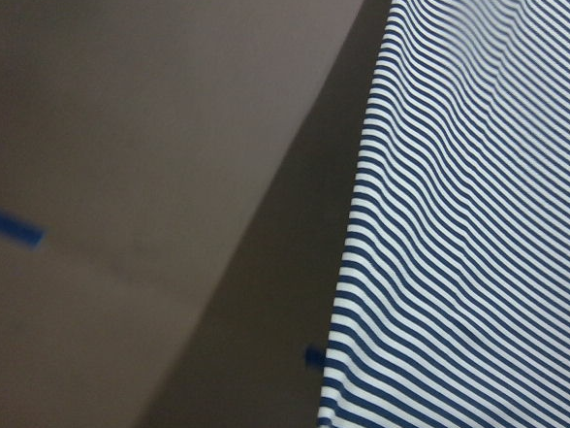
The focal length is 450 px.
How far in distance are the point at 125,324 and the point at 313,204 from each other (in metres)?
0.13

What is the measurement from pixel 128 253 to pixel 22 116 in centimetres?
9.5

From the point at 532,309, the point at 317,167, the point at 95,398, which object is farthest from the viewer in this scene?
the point at 532,309

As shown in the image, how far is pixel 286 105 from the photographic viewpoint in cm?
28.4

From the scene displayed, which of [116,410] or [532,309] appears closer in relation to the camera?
[116,410]

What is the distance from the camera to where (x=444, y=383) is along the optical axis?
0.28 m

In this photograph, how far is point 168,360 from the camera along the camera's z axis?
0.833 feet

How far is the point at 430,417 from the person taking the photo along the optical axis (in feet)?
0.86

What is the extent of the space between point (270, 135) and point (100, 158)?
0.328 ft

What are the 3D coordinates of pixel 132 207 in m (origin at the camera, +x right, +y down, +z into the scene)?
(-0.087, -0.004, 0.257)

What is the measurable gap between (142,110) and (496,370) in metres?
0.28

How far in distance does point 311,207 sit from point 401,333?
9.5cm

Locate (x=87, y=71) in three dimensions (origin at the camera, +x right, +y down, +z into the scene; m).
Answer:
(-0.113, -0.082, 0.262)

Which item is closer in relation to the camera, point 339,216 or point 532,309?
point 339,216

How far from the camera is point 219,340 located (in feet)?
0.86

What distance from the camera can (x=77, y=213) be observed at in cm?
25.1

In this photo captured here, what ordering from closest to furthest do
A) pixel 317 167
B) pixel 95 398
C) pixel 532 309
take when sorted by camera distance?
1. pixel 95 398
2. pixel 317 167
3. pixel 532 309

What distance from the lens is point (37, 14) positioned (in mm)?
260

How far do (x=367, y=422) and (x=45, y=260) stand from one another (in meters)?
0.20

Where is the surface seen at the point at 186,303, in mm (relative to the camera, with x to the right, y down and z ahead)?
(-56, 51, 259)

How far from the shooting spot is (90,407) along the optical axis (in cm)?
24.3

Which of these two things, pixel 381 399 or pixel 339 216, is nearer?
pixel 381 399

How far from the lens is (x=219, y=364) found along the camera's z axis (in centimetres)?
26.0
